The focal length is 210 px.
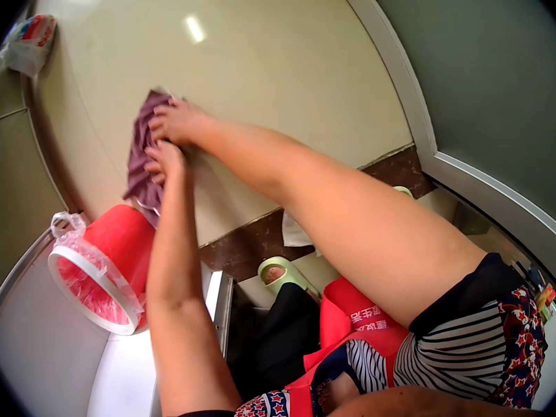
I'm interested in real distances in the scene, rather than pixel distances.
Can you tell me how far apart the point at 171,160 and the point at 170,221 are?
122 mm

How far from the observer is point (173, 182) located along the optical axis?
33.4 centimetres

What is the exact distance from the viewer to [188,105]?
365 millimetres

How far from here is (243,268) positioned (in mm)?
609

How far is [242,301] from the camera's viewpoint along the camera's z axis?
683 mm

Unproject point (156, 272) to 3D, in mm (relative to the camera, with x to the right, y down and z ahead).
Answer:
(-165, 87, 248)

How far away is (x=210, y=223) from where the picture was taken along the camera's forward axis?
1.790ft

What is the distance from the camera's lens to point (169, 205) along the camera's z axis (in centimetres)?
31.2

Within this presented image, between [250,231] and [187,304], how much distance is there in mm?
316

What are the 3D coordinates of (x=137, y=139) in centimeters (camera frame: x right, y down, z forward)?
(-33.3, -16.2, 40.6)

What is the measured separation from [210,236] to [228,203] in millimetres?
116

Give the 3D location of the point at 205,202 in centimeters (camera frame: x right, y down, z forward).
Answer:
(-18.1, -1.4, 51.6)

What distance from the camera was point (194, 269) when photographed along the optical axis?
286 millimetres

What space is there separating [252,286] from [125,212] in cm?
43.6

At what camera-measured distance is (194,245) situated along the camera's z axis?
30.9 centimetres

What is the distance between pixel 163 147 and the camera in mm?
374
